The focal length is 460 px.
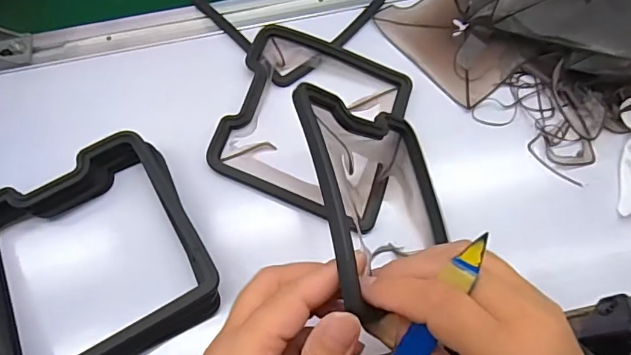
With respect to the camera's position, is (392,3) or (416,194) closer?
(416,194)

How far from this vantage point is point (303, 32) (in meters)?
0.414

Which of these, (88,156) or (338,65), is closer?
(88,156)

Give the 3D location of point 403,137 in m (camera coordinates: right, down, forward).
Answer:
(0.071, -0.033, 0.380)

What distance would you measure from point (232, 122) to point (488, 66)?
232 mm

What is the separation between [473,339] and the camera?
0.665 feet

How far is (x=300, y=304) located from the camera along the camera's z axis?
0.742 ft

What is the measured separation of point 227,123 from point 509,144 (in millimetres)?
234

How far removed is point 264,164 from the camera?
379mm

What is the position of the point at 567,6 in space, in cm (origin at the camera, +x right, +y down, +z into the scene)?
(21.0, -14.3, 39.2)

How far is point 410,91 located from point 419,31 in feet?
0.227

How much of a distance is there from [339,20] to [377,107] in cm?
9.4

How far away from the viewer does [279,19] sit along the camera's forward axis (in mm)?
432

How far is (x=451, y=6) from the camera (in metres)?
0.444

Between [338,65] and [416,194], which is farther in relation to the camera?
[338,65]

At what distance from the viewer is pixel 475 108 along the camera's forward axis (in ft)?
1.323

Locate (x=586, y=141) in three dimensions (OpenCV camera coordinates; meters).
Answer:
(0.218, -0.031, 0.388)

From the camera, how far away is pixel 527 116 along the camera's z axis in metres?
0.398

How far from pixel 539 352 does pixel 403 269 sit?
2.62 inches

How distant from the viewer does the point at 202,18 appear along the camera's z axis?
439 mm

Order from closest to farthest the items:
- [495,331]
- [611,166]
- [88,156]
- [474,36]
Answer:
[495,331], [88,156], [611,166], [474,36]

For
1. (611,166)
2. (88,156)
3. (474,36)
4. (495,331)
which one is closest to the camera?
(495,331)

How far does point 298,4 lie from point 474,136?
0.207m
